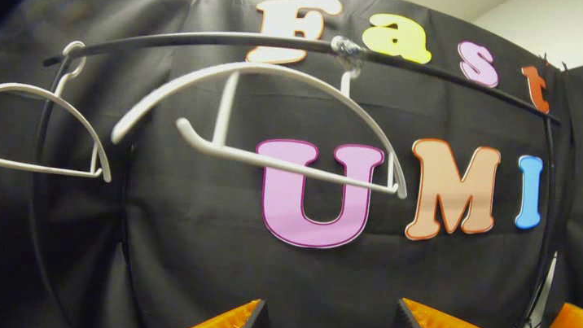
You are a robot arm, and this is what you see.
How far is the surface at (296, 293) from where the picture was taken? No need to be exact.
about 56 centimetres
The surface at (475, 88) is how far from the camera? No need to be exact.
about 29 centimetres
Quick sanity check: the surface at (414, 206) more than 33 centimetres out from the camera? (Y/N)
Y
How far does the camera sit from the surface at (132, 249)? No need to be exact.
about 53 centimetres
quick q: the surface at (143, 140) under 25 centimetres from the cam? (Y/N)
N
What is the depth value of the surface at (387, 309)? No need to be exact.
about 55 centimetres
I need the actual distance from the surface at (497, 267) to the surface at (143, 140), not the on-screen one. No need to be exact.
about 107 centimetres
Could you estimate how far the surface at (497, 267) is from the camera? No need to be exact.
about 54 centimetres
